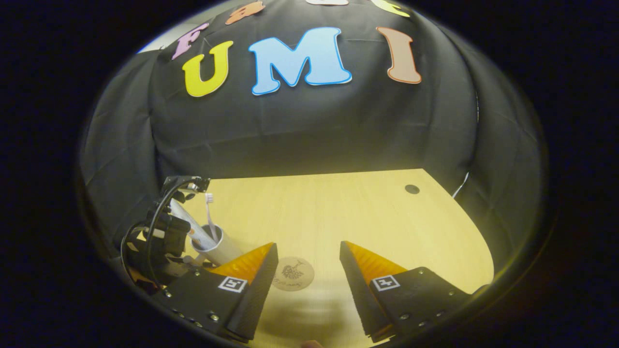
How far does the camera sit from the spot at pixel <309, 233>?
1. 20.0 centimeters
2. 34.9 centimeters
2.
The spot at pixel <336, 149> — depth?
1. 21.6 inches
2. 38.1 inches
1.
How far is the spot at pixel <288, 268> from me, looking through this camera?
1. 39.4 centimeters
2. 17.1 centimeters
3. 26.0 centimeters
3.
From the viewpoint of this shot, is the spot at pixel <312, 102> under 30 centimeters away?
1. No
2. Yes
1.
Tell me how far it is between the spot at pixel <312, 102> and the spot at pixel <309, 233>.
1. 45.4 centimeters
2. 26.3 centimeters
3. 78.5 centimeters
1.
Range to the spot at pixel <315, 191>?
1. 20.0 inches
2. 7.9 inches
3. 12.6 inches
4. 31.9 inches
1.
